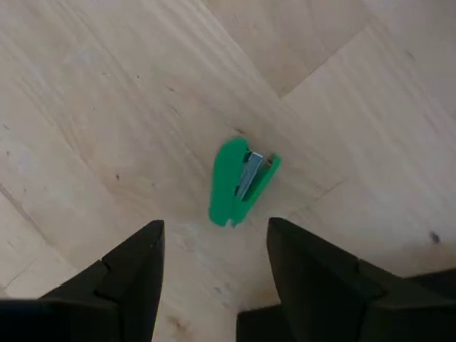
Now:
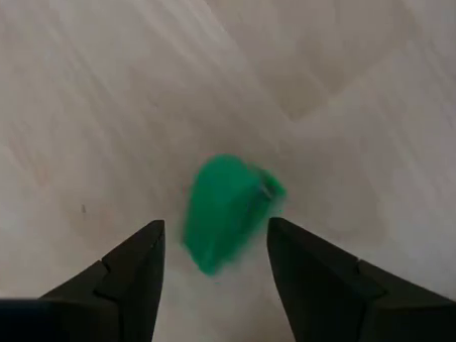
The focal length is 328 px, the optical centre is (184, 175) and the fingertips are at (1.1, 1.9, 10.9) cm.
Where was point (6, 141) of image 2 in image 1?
[57, 127]
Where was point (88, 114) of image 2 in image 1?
[121, 102]
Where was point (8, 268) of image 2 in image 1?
[61, 229]
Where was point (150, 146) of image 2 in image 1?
[171, 125]
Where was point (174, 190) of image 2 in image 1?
[190, 158]
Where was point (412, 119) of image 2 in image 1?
[376, 90]
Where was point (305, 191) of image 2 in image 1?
[296, 155]
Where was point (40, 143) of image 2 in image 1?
[84, 127]
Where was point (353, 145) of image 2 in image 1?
[331, 114]
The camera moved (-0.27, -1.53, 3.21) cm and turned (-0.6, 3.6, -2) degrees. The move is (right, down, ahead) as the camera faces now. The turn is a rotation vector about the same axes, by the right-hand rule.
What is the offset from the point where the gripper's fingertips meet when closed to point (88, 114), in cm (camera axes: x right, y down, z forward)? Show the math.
Match in image 1: (121, 102)
Lens distortion: small
With the camera's turn undone = (121, 102) rotated by (0.6, -3.6, 2) degrees = (102, 95)
Shift in y = 95 − 114 = -19 px
Pixels from centre = 95 − 175 = -80 px
Depth = (focal length × move down − pixels from centre × move ahead) / shift = (328 × (-1.53) − (-80) × 3.21) / (-19) = (-501.84 − (-256.8)) / (-19) = -245.04 / (-19) = 12.9 cm
Right of the camera = (x − centre x) × depth / focal length = (88 − 184) × 12.9 / 328 = -3.8 cm
Down from the camera = (y − centre y) × depth / focal length = (114 − 175) × 12.9 / 328 = -2.4 cm
Offset = (right, down, depth) − fingertips = (-3.8, -2.4, 12.9) − (1.1, 1.9, 10.9) = (-4.9, -4.3, 2.0) cm
Is that point where the fingertips would close? no
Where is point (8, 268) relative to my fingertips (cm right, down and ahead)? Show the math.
Match in image 1: (61, 229)
Lens distortion: small
With the camera's turn undone = (61, 229) rotated by (0.6, -3.6, 2) degrees = (35, 222)
Shift in y = 222 − 268 = -46 px
Pixels from centre = 222 − 175 = 47 px
Depth = (focal length × move down − pixels from centre × move ahead) / shift = (328 × (-1.53) − 47 × 3.21) / (-46) = (-501.84 − 150.87) / (-46) = -652.71 / (-46) = 14.2 cm
Right of the camera = (x − centre x) × depth / focal length = (8 − 184) × 14.2 / 328 = -7.6 cm
Down from the camera = (y − centre y) × depth / focal length = (268 − 175) × 14.2 / 328 = 4.0 cm
Offset = (right, down, depth) − fingertips = (-7.6, 4.0, 14.2) − (1.1, 1.9, 10.9) = (-8.7, 2.1, 3.3) cm
Is that point where the fingertips would close? no
